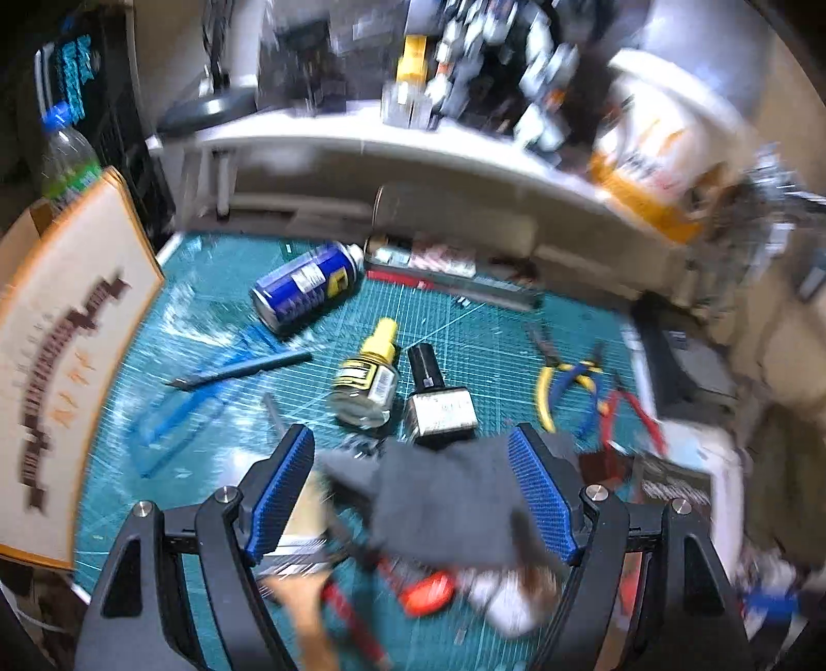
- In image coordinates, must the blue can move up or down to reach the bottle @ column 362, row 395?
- down
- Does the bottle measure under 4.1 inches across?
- yes
